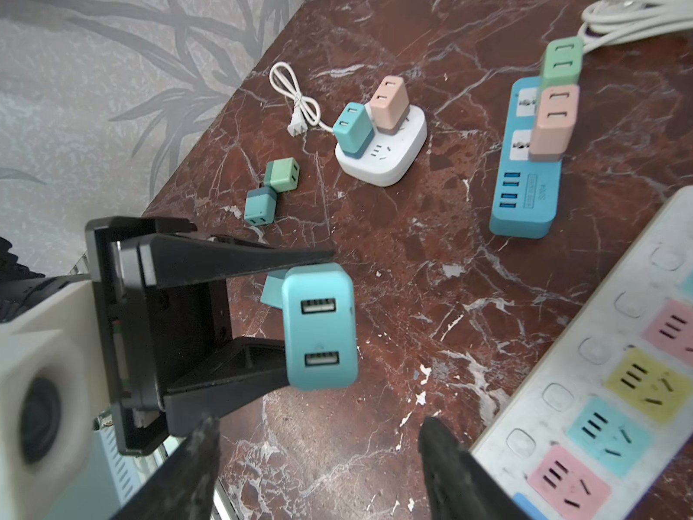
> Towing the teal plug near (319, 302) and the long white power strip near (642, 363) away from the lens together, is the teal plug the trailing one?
yes
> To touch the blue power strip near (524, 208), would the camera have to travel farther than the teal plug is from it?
yes
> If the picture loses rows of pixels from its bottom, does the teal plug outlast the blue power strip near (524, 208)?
no
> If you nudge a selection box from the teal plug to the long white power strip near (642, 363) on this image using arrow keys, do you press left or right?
right
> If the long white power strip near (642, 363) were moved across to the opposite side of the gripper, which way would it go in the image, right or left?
left
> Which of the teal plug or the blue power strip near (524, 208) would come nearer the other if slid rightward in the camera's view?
the teal plug
